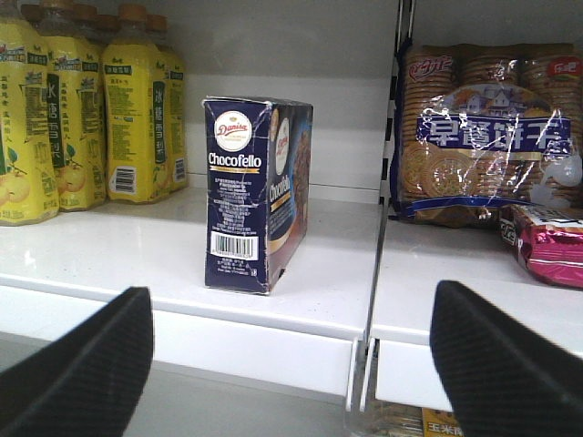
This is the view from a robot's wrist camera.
What horizontal-and-vertical displacement aligns the gripper with the box at x=258, y=136, in inches?

left: 0.7 in, up: 0.6 in

what's the side-to-side gap from the fingers to the snack bag at x=488, y=116
Options: left: 7.7 in | right: 7.7 in

right: 7.7 in

What forward distance along the approach axis separates the fingertips from the snack bag at x=488, y=116?
Options: 13.4 in | 7.3 in

13.4 in

distance camera the box at x=258, y=136
Options: 5.9 in | 1.9 in | 3.4 in | 10.3 in

10.3 in

